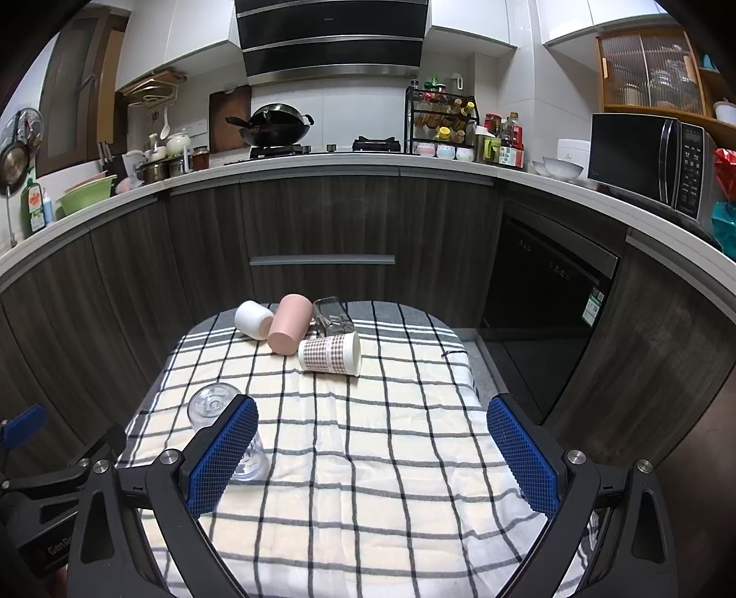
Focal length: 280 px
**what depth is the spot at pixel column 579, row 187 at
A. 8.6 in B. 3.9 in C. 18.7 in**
C.

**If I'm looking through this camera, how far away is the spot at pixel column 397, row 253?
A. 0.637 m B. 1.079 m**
B.

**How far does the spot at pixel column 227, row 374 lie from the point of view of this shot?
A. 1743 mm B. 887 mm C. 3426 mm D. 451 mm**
D.

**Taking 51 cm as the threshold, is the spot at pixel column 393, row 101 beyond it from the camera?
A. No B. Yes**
B.

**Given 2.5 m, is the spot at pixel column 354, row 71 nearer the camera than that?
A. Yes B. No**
A.

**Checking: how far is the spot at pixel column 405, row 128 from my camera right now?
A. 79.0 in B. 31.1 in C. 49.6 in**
C.

